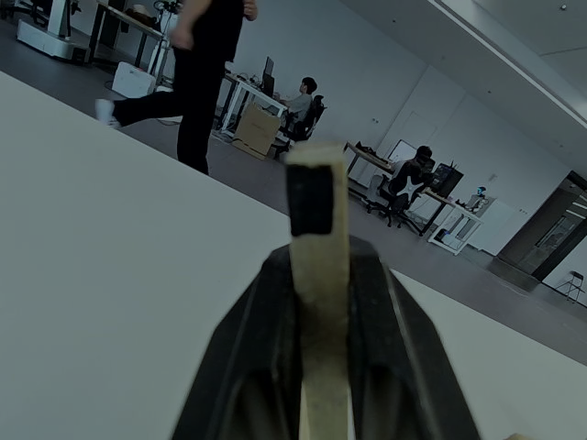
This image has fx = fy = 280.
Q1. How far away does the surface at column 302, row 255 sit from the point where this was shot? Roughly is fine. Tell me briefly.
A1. Roughly 6 cm.

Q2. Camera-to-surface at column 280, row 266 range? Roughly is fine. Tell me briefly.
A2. Around 7 cm.

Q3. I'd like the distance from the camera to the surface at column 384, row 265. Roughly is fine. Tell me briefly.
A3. About 7 cm.

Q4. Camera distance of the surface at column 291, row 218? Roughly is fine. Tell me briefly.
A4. Its depth is about 6 cm.

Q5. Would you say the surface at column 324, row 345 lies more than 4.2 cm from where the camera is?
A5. Yes

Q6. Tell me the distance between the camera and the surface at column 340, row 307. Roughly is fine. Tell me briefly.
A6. 7 cm from the camera.

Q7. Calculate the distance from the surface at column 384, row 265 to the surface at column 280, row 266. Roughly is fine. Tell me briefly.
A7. Straight line: 3 cm.

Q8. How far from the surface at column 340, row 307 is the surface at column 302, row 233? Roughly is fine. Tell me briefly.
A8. It comes to 2 cm.

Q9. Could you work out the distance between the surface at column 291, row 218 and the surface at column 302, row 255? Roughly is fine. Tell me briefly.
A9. I'd say 1 cm.

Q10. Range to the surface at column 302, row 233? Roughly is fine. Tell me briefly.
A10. About 6 cm.

